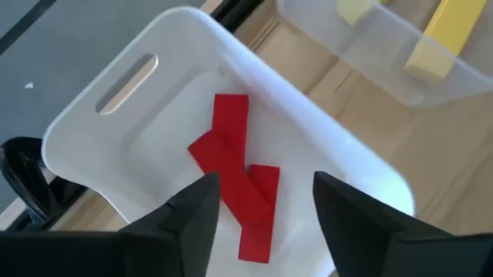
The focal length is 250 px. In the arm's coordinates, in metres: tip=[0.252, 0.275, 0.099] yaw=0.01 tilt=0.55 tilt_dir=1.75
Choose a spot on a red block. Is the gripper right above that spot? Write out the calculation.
Red block: at (247, 204)
Where the gripper would land: (273, 186)
Gap right in the image ≈ -0.020 m
Gap up in the image ≈ -0.013 m
Image right, in the arm's axes = (cos(yaw), sin(yaw)) = (cos(0.01), sin(0.01)) = (1.000, 0.010)
Image up, in the arm's axes = (-sin(yaw), cos(yaw)) = (-0.010, 1.000)
Move = gap right × image right + gap up × image up = -0.020 × (1.000, 0.010) + (-0.013) × (-0.010, 1.000) = (-0.020, -0.013) m
Goal = tip + move = (0.252, 0.275) + (-0.020, -0.013) = (0.232, 0.262) m
Length of the move = √((-0.020)² + (-0.013)²) = 0.024 m
Lined up (within 0.02 m)? 0.024 ≥ 0.02, so no
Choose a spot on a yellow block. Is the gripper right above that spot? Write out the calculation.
Yellow block: at (430, 64)
Where the gripper would land: (273, 186)
Gap right in the image ≈ 0.104 m
Gap up in the image ≈ 0.077 m
Image right, in the arm's axes = (cos(yaw), sin(yaw)) = (cos(0.01), sin(0.01)) = (1.000, 0.010)
Image up, in the arm's axes = (-sin(yaw), cos(yaw)) = (-0.010, 1.000)
Move = gap right × image right + gap up × image up = 0.104 × (1.000, 0.010) + 0.077 × (-0.010, 1.000) = (0.103, 0.078) m
Goal = tip + move = (0.252, 0.275) + (0.103, 0.078) = (0.355, 0.353) m
Length of the move = √(0.103² + 0.078²) = 0.129 m
Lined up (within 0.02 m)? 0.129 ≥ 0.02, so no
